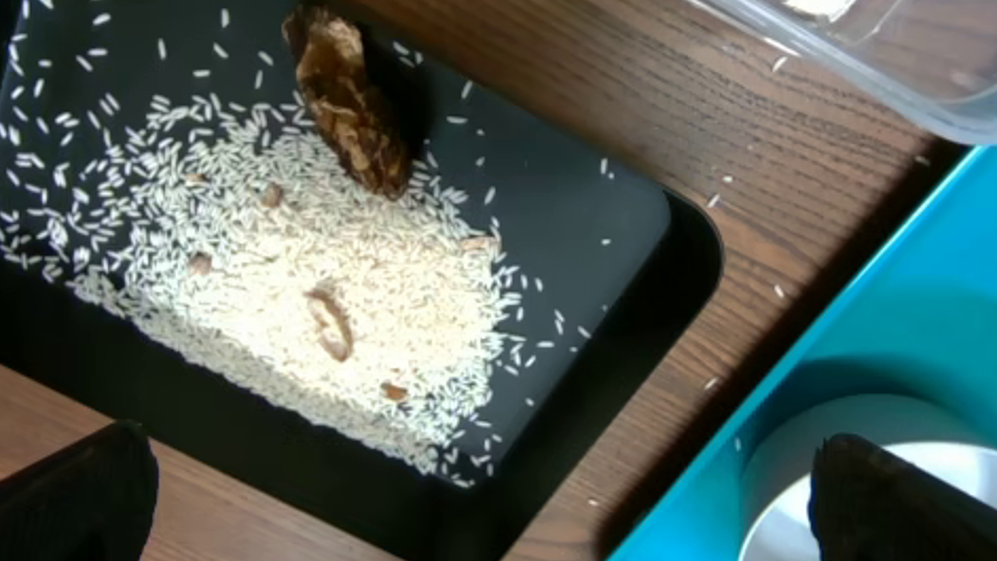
How far is it from the fingertips to the teal tray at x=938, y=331 (meters)? Return JSON.
Answer: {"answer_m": 0.241}
